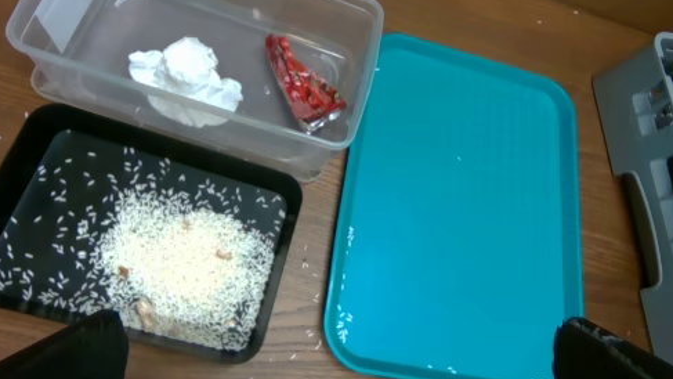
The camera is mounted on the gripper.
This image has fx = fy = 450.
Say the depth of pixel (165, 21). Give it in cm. roughly 51.5cm
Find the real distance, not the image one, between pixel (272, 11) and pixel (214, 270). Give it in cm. roughly 30.0cm
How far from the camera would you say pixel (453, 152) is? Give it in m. roughly 0.557m
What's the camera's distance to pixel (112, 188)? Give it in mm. roughly 449mm
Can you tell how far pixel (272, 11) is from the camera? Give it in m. roughly 0.520m
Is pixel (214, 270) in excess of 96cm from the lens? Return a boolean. false
